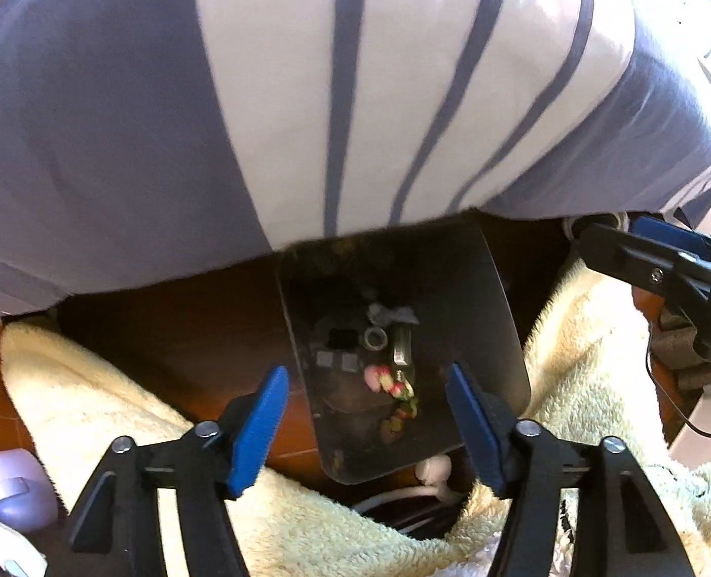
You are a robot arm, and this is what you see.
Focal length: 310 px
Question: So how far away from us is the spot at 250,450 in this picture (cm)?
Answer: 7.6 cm.

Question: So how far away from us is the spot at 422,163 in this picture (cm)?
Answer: 17.1 cm.

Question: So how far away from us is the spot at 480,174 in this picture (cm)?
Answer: 19.8 cm.

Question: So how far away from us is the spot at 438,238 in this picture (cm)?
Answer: 26.5 cm.

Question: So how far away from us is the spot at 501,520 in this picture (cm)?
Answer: 17.7 cm.

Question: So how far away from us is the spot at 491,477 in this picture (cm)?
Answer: 6.5 cm.

